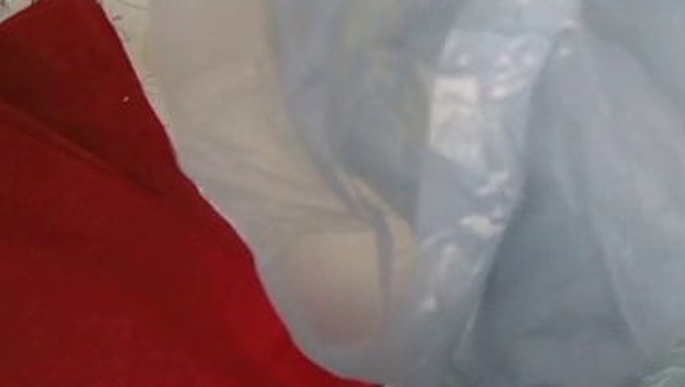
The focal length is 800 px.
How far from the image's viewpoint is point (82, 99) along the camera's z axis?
357 millimetres

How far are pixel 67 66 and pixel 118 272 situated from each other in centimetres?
9.0

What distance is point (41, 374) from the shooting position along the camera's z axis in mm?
316

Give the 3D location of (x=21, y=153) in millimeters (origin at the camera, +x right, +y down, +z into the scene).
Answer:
(-109, -14, 313)

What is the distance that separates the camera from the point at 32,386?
0.32m

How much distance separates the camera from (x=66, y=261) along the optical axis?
1.052ft

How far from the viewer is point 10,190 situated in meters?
0.31

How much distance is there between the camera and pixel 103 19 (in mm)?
364

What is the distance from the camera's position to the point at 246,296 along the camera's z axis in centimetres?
36.0

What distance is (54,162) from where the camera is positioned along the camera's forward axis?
0.32 m

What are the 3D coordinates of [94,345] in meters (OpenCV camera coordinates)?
(-0.088, 0.056, 0.321)

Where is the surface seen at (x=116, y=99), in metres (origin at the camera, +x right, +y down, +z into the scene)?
(-0.091, -0.039, 0.363)

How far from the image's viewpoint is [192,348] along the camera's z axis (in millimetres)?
339
